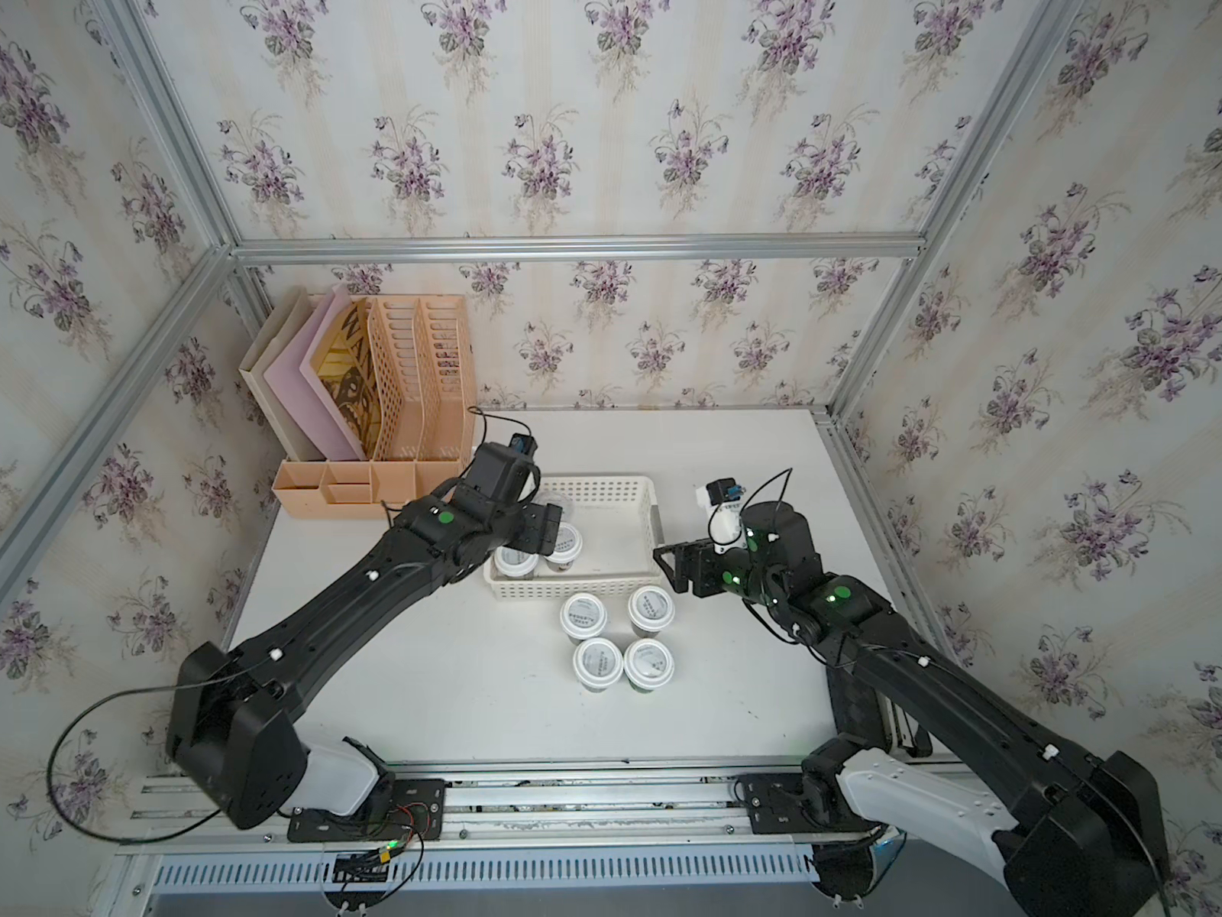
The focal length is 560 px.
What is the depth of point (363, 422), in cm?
105.2
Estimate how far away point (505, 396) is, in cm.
124.8
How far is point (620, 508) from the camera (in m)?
1.059
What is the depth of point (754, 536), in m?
0.617
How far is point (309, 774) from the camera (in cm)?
50.2
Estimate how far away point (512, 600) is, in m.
0.927
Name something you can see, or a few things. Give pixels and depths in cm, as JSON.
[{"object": "beige folder", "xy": [291, 434], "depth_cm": 96.3}, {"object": "yellow black patterned book", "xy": [358, 405], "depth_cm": 103.3}, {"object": "pink folder", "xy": [313, 409], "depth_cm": 93.5}]
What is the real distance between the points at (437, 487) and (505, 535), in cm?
10.2
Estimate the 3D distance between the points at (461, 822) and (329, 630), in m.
0.448
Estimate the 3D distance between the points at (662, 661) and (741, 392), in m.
0.681
